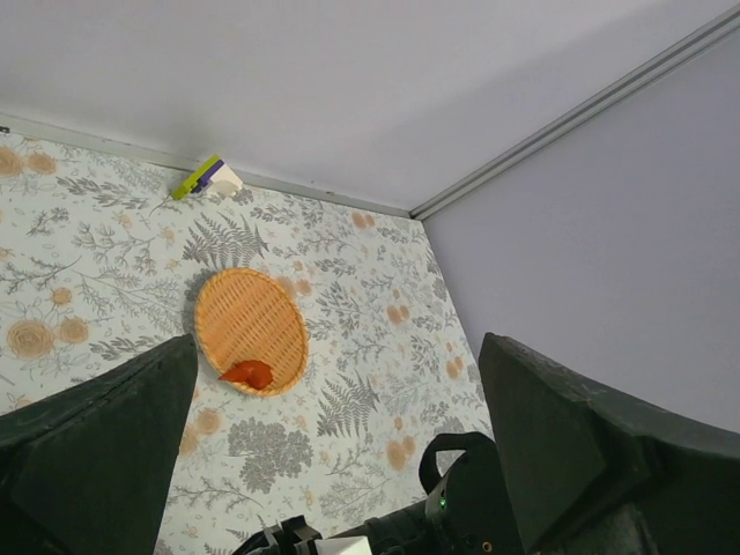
Tell me the distance from the viewpoint to the woven plate at 251,312.
Options: 155 mm | 672 mm | 323 mm
672 mm

For the log: distance between pixel 682,57 and pixel 187,531?
Options: 488 mm | 1058 mm
1058 mm

For pixel 457,370 and pixel 187,531, whose distance to the camera is larger?
Options: pixel 187,531 | pixel 457,370
pixel 457,370

How far is pixel 525,401 from where the picture was taken?
Options: 62 mm | 387 mm | 114 mm | 210 mm
114 mm

How much farther than pixel 470,38 is pixel 401,384 from the camera?
Options: 406 mm | 170 mm | 262 mm | 110 mm
170 mm

Is the distance from the camera to pixel 682,57 smaller than the distance from the camera to pixel 89,290?
Options: No | Yes
No

